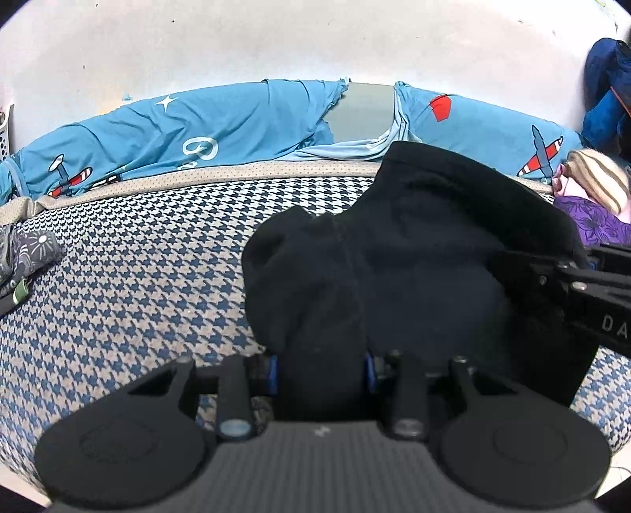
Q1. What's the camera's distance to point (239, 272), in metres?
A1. The range from the camera to point (239, 272) is 0.342 meters.

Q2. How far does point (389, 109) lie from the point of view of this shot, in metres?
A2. From the viewpoint of this photo, point (389, 109) is 0.504 meters away.

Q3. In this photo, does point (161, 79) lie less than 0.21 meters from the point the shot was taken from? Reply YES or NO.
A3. NO.

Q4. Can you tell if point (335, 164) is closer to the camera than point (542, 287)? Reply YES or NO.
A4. NO.

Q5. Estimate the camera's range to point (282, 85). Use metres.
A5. The depth of point (282, 85) is 0.483 meters.

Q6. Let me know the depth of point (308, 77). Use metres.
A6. Looking through the camera, point (308, 77) is about 0.524 meters away.

